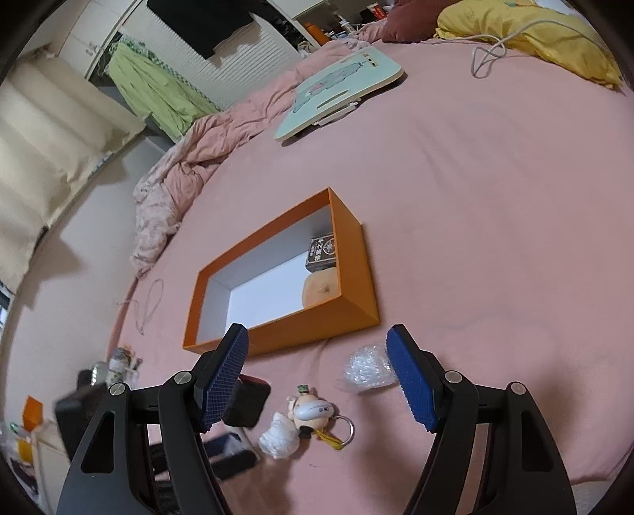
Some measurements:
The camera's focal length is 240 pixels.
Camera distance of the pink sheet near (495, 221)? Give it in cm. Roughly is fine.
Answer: ~17 centimeters.
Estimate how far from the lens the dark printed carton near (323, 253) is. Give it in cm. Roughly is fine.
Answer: ~26 centimeters.
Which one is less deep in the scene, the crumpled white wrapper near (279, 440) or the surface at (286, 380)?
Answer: The crumpled white wrapper near (279, 440).
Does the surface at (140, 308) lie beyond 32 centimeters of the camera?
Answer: Yes.
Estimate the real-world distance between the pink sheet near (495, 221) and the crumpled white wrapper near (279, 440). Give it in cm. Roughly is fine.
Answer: ~26 centimeters.
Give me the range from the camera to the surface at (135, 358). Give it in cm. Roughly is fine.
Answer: ~58 centimeters.
